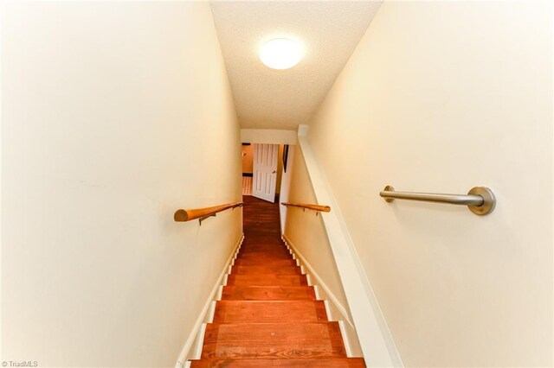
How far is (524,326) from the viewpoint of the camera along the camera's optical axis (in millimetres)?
499

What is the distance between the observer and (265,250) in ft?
11.9

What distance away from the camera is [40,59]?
0.36m

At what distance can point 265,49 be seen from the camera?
1593mm

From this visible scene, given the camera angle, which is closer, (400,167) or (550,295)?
(550,295)

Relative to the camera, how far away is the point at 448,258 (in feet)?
2.31

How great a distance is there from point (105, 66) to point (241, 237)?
3.80 m

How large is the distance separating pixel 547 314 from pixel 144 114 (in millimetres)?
1165

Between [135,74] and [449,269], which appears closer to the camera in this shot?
[135,74]

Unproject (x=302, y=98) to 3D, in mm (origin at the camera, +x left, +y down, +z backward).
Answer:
(-325, -1084, -2592)

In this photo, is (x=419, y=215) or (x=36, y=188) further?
(x=419, y=215)

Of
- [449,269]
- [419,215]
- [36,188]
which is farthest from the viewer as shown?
[419,215]

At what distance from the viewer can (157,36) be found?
71 cm

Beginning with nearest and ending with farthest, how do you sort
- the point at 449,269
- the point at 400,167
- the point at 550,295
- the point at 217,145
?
the point at 550,295
the point at 449,269
the point at 400,167
the point at 217,145

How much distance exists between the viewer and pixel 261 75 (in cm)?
209

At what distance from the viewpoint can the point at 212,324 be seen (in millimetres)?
1225

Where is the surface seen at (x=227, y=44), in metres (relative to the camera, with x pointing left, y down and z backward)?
(0.40, -1.12, -1.63)

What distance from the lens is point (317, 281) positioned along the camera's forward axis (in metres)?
1.87

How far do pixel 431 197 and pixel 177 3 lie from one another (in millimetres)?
1252

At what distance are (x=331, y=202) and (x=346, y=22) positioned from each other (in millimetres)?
1371

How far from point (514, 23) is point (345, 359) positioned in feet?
4.66

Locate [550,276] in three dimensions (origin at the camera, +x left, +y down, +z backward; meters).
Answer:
(-0.61, 0.21, -0.45)

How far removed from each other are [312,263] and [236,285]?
805 mm
